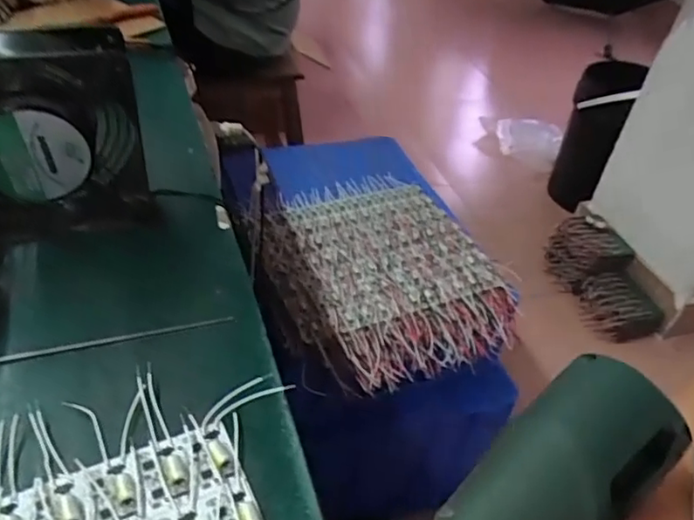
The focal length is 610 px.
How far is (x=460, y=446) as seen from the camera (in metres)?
0.955

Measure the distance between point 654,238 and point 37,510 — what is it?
1664 millimetres

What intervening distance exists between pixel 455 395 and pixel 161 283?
0.643 meters

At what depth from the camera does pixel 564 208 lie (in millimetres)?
2052

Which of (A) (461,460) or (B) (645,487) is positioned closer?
(B) (645,487)

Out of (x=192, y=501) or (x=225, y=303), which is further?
(x=225, y=303)

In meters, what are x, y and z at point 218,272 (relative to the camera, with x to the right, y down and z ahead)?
(-0.080, 0.008, 0.382)

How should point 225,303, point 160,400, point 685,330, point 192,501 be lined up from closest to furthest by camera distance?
point 192,501 → point 160,400 → point 225,303 → point 685,330

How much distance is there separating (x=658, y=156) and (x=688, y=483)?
4.894ft

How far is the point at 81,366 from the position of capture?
31.9 centimetres

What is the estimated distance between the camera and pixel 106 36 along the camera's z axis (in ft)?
1.179

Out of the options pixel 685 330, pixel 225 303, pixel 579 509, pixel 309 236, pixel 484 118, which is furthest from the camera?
pixel 484 118

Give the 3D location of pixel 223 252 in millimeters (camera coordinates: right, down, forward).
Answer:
(-79, -5, 393)

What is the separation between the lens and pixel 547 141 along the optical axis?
7.732 feet

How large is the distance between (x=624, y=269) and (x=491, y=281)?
940mm

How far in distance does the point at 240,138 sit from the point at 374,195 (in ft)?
1.154

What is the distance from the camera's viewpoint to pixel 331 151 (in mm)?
1100

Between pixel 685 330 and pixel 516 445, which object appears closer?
pixel 516 445

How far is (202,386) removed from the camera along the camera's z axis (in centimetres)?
31.3

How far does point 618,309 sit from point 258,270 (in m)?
1.089

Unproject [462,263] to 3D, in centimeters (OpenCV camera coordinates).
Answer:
(15.9, 0.4, 84.5)

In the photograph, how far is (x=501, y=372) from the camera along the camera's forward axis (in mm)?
970

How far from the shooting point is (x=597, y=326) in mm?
1552
